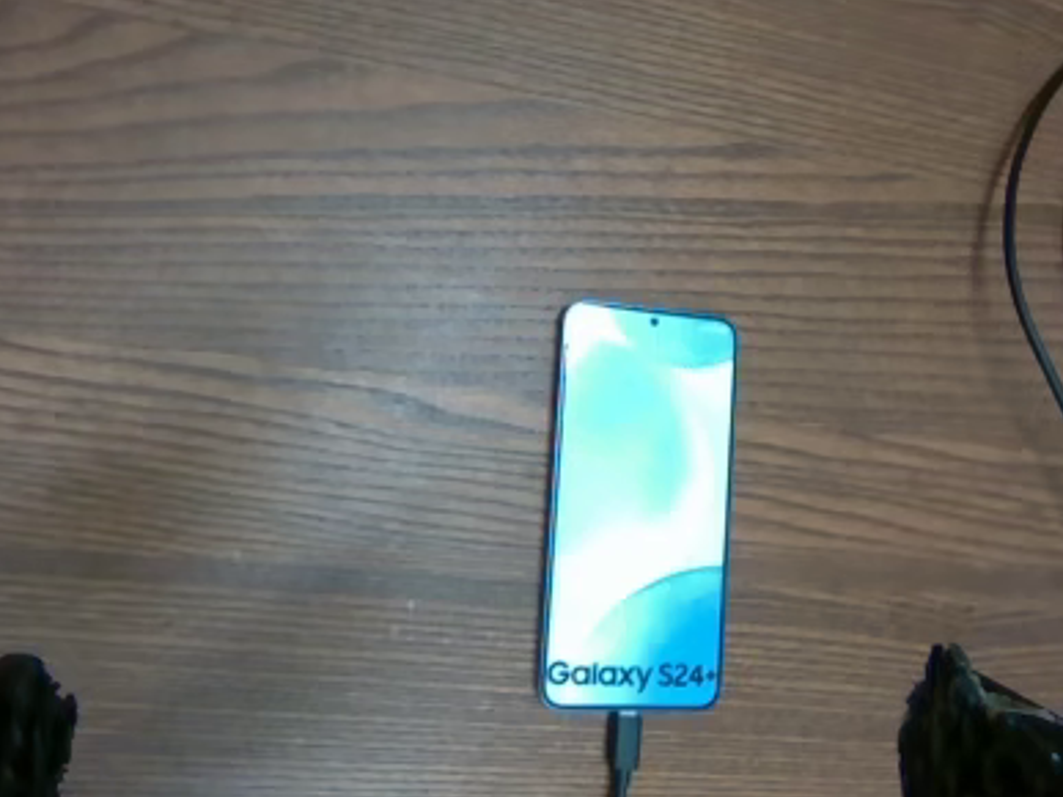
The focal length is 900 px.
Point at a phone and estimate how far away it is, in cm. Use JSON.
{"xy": [633, 641], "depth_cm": 34.7}
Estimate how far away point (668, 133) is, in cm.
37.6
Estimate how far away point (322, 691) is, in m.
0.325
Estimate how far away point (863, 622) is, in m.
0.383
